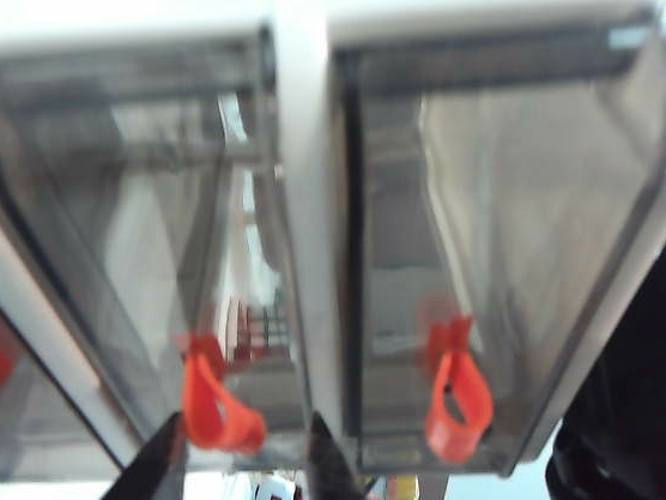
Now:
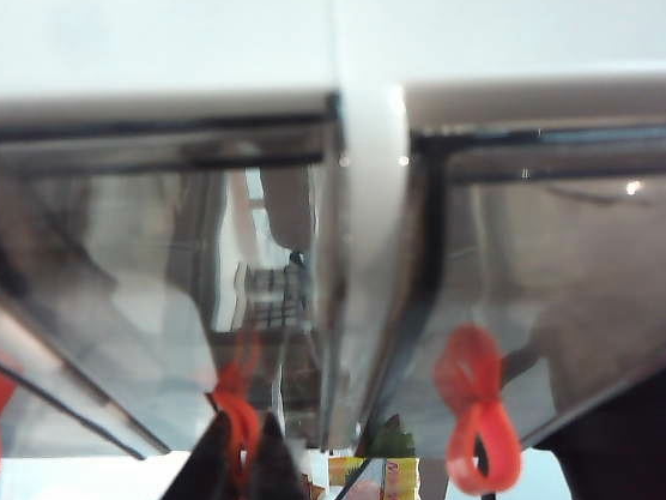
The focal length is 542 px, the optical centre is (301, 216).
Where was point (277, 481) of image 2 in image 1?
on the gripper
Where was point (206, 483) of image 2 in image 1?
on the gripper
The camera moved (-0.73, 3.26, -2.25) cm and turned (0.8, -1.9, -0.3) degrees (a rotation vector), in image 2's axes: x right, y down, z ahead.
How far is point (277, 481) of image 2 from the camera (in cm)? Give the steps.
In image 1: it moves with the camera, so can't triangulate
Depth by eye ≈ 7.9 cm
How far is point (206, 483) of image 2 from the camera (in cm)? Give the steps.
In image 1: it moves with the camera, so can't triangulate
Depth by eye ≈ 7.8 cm
